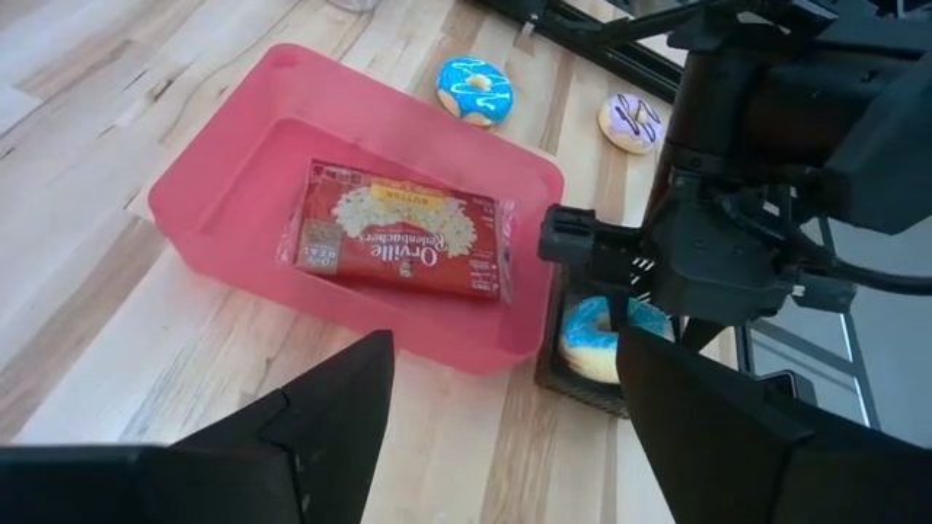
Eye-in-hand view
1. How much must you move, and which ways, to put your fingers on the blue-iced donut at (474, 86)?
left by 0.7cm / up by 6.4cm / forward by 41.9cm
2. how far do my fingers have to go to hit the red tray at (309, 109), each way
left by 14.9cm / up by 4.4cm / forward by 33.2cm
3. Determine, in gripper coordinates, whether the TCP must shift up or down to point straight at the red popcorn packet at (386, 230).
down
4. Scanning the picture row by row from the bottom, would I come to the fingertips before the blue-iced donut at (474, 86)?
yes
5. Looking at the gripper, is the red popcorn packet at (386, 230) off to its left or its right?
left
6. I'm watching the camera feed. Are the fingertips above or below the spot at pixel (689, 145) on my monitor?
below
